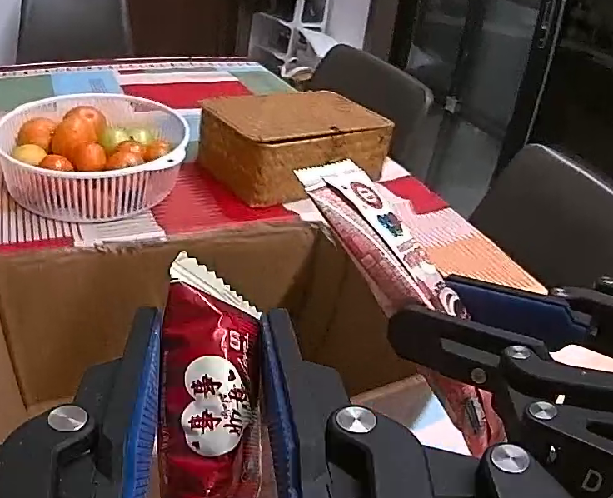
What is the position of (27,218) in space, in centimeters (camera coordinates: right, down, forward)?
(-32.1, -3.1, 53.1)

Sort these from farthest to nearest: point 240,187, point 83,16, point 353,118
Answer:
point 83,16, point 353,118, point 240,187

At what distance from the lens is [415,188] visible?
2.527 feet

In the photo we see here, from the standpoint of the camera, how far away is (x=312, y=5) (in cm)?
212.8

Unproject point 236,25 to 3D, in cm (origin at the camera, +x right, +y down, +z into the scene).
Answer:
(-32.2, -109.7, 233.4)

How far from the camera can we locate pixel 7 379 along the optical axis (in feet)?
0.858

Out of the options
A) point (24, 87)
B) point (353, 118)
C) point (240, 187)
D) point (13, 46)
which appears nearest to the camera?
point (240, 187)

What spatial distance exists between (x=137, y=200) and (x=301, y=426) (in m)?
0.526

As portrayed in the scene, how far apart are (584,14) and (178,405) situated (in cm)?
184.8

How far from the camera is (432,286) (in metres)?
0.169

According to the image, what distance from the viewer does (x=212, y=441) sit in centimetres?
10.0

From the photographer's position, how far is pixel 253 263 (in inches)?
13.69

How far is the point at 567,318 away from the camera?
15.4 cm

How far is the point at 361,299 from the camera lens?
33.6 cm

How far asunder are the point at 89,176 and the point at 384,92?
0.620 m

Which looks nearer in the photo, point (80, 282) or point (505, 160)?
point (80, 282)

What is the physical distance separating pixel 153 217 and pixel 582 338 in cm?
51.8

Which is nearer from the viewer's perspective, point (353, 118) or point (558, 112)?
point (353, 118)

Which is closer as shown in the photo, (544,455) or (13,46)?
(544,455)

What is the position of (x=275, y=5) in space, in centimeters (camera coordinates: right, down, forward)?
(-11.4, -111.2, 216.3)

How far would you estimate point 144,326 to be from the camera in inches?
4.17

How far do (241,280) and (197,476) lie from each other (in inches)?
10.12

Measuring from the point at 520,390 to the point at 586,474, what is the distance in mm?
37
